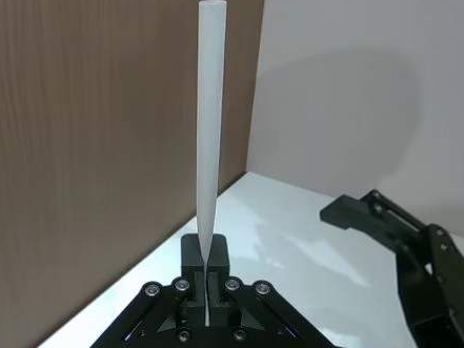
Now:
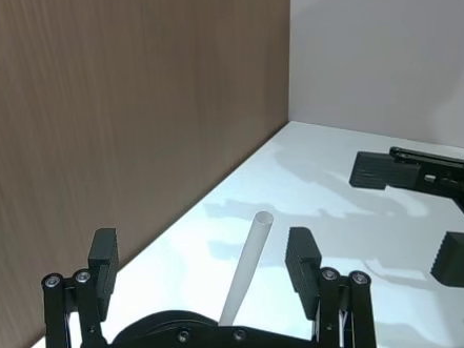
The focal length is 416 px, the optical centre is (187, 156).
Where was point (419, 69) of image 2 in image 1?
[370, 140]
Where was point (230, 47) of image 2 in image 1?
[196, 105]
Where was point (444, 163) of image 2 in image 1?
moved
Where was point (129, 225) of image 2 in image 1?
[79, 279]
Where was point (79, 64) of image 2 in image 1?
[43, 128]
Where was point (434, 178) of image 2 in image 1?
moved
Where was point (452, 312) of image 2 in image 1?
out of view
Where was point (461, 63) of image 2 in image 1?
[407, 140]
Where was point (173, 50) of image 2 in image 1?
[139, 110]
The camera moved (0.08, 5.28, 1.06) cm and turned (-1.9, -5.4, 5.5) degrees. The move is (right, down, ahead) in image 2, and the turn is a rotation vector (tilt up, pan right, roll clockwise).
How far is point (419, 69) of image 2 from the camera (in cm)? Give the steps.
Same point in image 1: (370, 140)
Lens distortion: small
Corrected for the turn = (370, 140) rotated by (1.9, 5.4, -5.5) degrees = (416, 105)
Parallax in y = 105 − 69 = 36 px
Pixels from centre = 105 − 156 = -51 px
Depth = (focal length × move down − pixels from centre × move ahead) ÷ parallax = (416 × 5.28 − (-51) × 1.06) ÷ 36 = (2196.48 − (-54.06)) ÷ 36 = 2250.54 ÷ 36 = 62.5 cm
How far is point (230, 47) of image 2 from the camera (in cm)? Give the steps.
Same point in image 1: (196, 105)
Lens distortion: small
Corrected for the turn = (196, 105) rotated by (1.9, 5.4, -5.5) degrees = (230, 88)
Parallax in y = 88 − 47 = 41 px
Pixels from centre = 88 − 156 = -68 px
Depth = (focal length × move down − pixels from centre × move ahead) ÷ parallax = (416 × 5.28 − (-68) × 1.06) ÷ 41 = (2196.48 − (-72.08)) ÷ 41 = 2268.56 ÷ 41 = 55.3 cm
